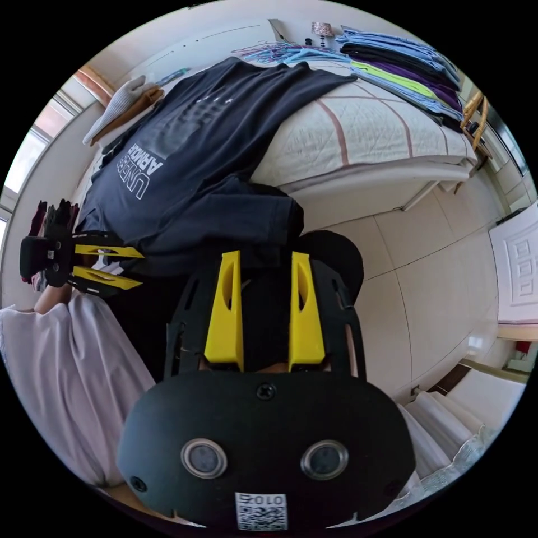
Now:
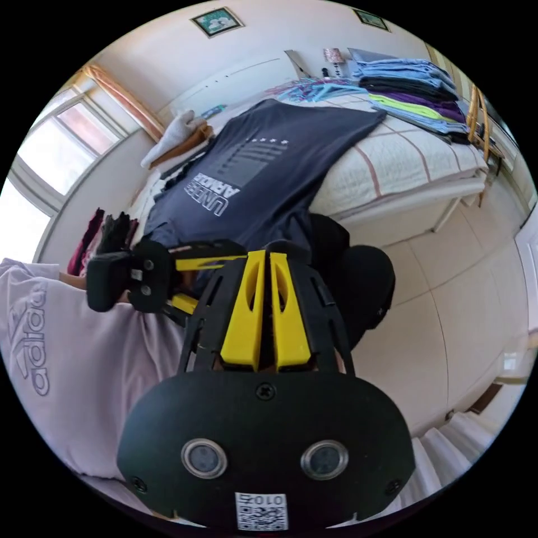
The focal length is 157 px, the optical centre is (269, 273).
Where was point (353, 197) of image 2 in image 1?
[311, 164]
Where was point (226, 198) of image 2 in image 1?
[148, 175]
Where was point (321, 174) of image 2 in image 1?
[269, 133]
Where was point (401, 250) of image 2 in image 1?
[366, 226]
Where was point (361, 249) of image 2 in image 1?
[315, 234]
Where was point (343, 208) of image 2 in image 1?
[296, 177]
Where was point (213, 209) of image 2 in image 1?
[135, 190]
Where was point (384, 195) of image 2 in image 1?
[353, 165]
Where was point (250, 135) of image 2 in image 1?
[197, 96]
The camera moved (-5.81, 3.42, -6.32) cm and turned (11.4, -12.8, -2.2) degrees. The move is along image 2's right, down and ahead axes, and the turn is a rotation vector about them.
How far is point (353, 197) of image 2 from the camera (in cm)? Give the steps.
In image 1: (311, 164)
Lens distortion: too large to triangulate
Depth ~ 29.9 cm
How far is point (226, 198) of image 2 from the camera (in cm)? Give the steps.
In image 1: (148, 175)
Lens distortion: too large to triangulate
Depth ~ 34.6 cm
